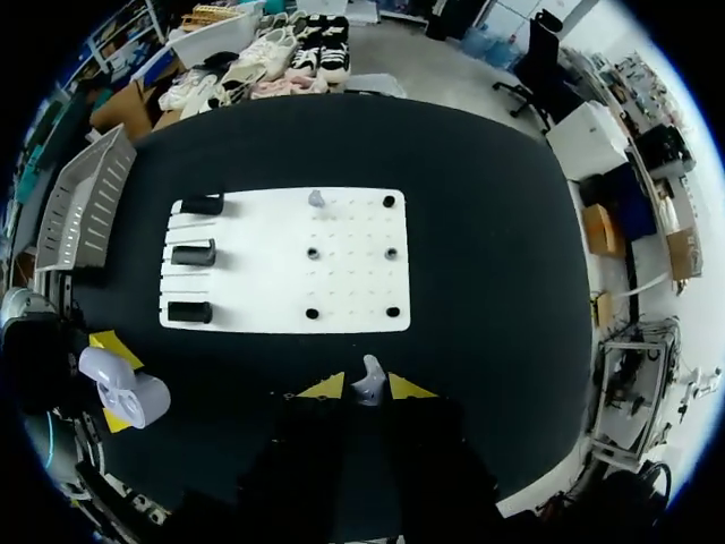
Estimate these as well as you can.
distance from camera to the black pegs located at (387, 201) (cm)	25.2
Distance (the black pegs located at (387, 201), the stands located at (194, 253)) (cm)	21.8
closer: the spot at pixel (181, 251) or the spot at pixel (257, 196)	spot at pixel (181, 251)
